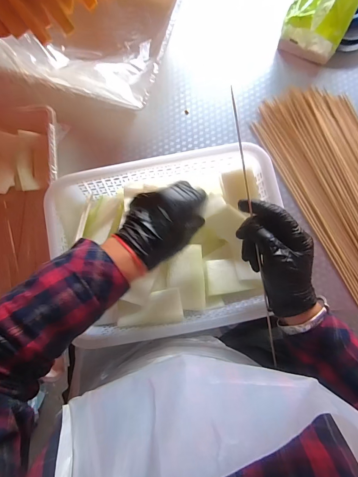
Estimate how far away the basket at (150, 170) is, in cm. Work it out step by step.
Endpoints: (48, 247), (283, 205)
Physical span ~ 34.7 cm
Span in the image = sqrt((283 - 48)**2 + (247 - 205)**2) = 239 px
Focal length ~ 290 px
Depth = focal length * physical span / span in the image = 290 * 34.7 / 239 = 42.1 cm
